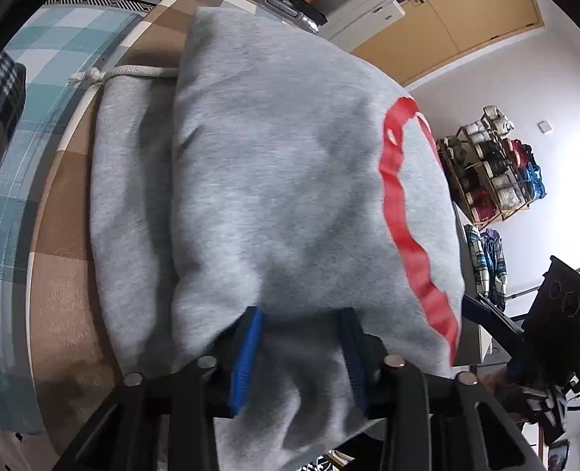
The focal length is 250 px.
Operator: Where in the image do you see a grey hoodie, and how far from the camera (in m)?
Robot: (282, 186), 0.109 meters
